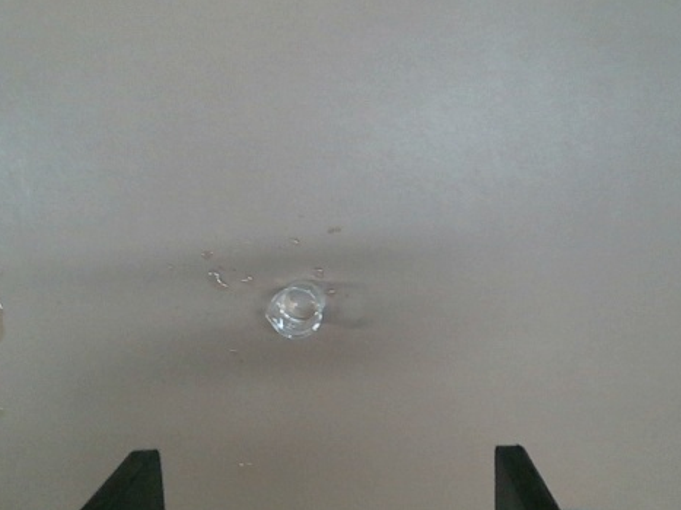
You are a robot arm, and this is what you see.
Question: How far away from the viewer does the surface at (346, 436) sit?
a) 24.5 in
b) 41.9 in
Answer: a

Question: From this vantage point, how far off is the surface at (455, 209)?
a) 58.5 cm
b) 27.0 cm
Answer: a

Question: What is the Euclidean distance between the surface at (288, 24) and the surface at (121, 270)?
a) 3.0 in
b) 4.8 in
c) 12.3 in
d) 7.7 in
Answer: c

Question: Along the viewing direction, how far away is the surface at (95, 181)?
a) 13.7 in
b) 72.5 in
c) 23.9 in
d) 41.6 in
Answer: c

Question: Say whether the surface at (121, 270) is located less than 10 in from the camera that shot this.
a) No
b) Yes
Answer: a

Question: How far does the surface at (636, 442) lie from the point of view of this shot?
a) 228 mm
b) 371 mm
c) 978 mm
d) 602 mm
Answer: d

